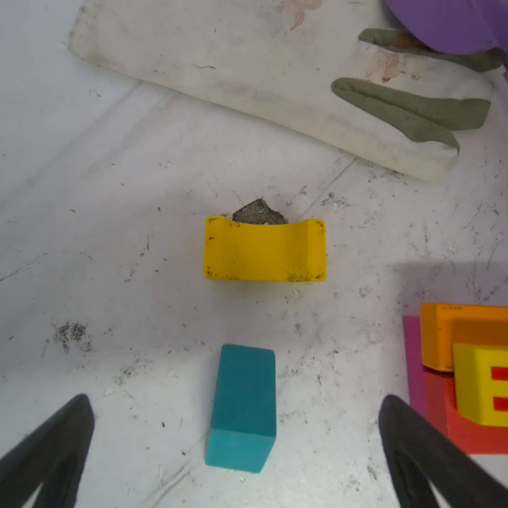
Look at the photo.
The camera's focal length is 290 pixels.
A vertical partition drawn in the image halfway between the orange block located at 481,325 and the teal block located at 244,409 splits the picture in two. Which part holds the teal block located at 244,409: right or left? Format: JSON
=> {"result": "left"}
When the orange block located at 481,325 is dragged toward the photo's centre, which side of it trails, left or right? Format: JSON
=> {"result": "right"}
